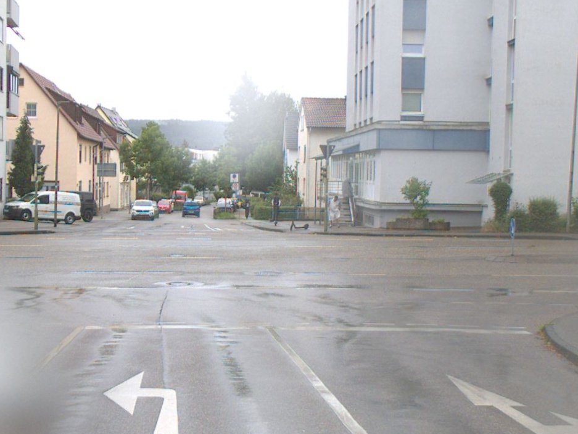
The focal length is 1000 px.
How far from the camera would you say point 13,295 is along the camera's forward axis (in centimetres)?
2208

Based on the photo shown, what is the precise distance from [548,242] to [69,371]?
29.9 metres

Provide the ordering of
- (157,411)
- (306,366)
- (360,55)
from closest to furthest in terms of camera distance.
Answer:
(157,411)
(306,366)
(360,55)

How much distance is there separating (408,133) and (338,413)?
4273 centimetres

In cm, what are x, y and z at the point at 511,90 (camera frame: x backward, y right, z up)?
(-4693, 1022, 554)

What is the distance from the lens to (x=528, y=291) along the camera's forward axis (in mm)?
24070

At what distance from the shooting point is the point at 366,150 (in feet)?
184

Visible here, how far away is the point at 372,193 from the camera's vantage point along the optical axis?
5365 centimetres

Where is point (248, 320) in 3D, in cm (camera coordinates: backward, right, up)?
(-1639, -66, -162)

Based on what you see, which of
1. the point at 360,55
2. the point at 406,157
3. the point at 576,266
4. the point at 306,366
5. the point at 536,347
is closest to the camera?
the point at 306,366

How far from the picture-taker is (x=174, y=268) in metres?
28.5

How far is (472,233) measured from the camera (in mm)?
42672

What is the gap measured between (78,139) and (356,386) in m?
70.7

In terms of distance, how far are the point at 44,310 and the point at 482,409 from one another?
37.3ft

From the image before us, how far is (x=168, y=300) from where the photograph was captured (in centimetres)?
2089

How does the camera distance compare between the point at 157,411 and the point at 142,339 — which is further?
the point at 142,339

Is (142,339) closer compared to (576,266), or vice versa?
(142,339)

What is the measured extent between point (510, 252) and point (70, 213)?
3347 cm

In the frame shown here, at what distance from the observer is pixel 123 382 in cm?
977

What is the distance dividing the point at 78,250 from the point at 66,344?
21709 millimetres

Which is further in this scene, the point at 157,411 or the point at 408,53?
the point at 408,53

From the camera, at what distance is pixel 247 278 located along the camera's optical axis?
86.2ft

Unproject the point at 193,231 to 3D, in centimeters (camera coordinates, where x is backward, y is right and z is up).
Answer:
(-4376, -423, -62)
